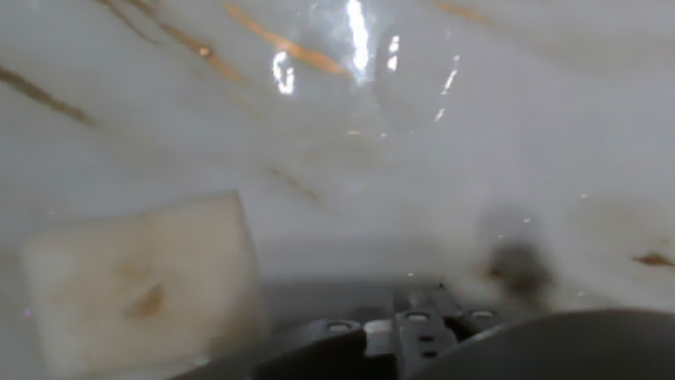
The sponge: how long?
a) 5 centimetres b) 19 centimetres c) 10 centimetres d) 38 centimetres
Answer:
c
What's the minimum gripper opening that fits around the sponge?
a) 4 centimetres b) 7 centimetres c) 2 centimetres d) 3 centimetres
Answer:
b
